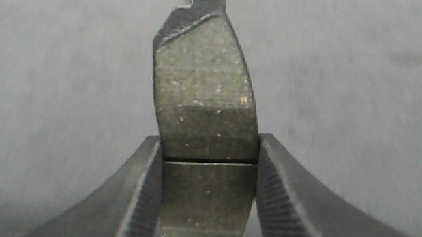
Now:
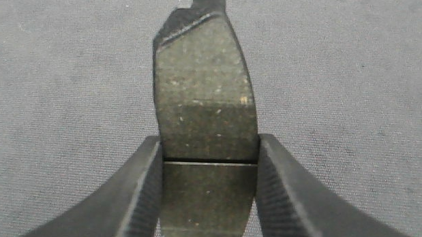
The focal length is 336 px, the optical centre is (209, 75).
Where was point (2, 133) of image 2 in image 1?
[20, 74]
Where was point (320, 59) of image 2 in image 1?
[298, 3]
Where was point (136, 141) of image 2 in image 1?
[139, 74]
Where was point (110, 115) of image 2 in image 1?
[115, 55]
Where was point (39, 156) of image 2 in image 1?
[55, 89]
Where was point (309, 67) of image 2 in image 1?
[289, 10]
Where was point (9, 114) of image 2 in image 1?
[25, 58]
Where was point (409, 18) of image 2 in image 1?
out of view
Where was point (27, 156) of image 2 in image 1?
[44, 90]
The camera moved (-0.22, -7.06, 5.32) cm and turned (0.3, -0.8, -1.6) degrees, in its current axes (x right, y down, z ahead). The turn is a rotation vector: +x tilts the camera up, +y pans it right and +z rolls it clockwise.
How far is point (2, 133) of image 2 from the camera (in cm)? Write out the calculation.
In image 1: (20, 74)
Lens distortion: small
Without the rotation = (20, 74) rotated by (-0.3, 0.8, 1.6) degrees = (26, 71)
Disparity in y = 71 − 133 = -62 px
Pixels from centre = 71 − 75 = -4 px
Depth = (focal length × move down − pixels from centre × move ahead) ÷ disparity = (336 × (-7.06) − (-4) × 5.32) ÷ (-62) = (-2372.16 − (-21.28)) ÷ (-62) = -2350.88 ÷ (-62) = 37.9 cm
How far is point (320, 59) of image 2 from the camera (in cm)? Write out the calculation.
In image 1: (298, 3)
Lens distortion: small
Without the rotation = (298, 3) rotated by (-0.3, 0.8, 1.6) degrees = (305, 7)
Disparity in y = 7 − 59 = -52 px
Pixels from centre = 7 − 75 = -68 px
Depth = (focal length × move down − pixels from centre × move ahead) ÷ disparity = (336 × (-7.06) − (-68) × 5.32) ÷ (-52) = (-2372.16 − (-361.76)) ÷ (-52) = -2010.4 ÷ (-52) = 38.7 cm
